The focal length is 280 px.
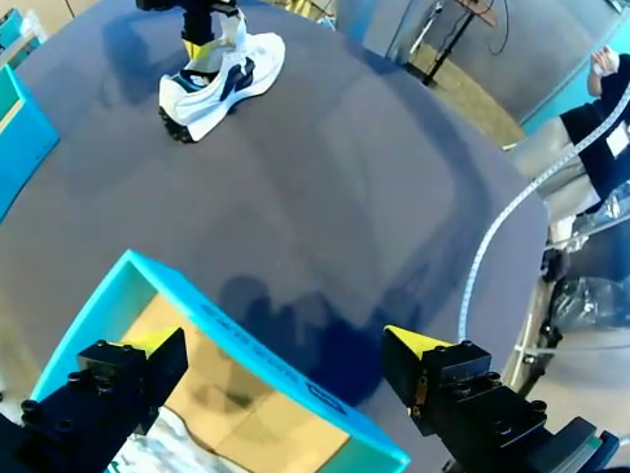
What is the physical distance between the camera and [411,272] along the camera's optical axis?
41.9 cm

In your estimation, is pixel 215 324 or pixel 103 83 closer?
pixel 215 324

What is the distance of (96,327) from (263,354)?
198mm

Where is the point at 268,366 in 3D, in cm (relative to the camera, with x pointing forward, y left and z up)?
(25.5, 4.4, -13.2)

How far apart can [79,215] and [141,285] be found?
0.728ft

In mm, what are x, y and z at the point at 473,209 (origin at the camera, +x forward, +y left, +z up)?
(478, -317, 50)

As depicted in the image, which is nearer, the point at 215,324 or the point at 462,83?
the point at 215,324

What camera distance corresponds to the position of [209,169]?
1.316 ft

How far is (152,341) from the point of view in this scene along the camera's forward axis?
0.251 ft

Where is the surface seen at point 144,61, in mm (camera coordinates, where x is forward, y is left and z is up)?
(438, 377, 400)

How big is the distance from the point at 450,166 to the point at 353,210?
9.69 inches

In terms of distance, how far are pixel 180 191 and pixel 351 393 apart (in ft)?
1.318

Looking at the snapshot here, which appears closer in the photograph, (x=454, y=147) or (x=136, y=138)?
(x=136, y=138)

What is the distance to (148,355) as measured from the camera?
0.067 m

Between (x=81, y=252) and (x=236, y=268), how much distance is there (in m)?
0.271

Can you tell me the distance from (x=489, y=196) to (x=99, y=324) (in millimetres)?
695

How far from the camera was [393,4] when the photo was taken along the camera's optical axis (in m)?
0.630

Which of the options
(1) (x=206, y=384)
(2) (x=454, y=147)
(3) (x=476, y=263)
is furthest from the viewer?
(2) (x=454, y=147)

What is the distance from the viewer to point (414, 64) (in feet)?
5.526

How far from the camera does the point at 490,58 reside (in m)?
1.524

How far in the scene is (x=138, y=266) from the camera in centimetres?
21.6

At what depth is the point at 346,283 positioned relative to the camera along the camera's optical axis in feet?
1.296

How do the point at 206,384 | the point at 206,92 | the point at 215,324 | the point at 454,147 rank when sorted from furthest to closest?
1. the point at 454,147
2. the point at 206,92
3. the point at 206,384
4. the point at 215,324
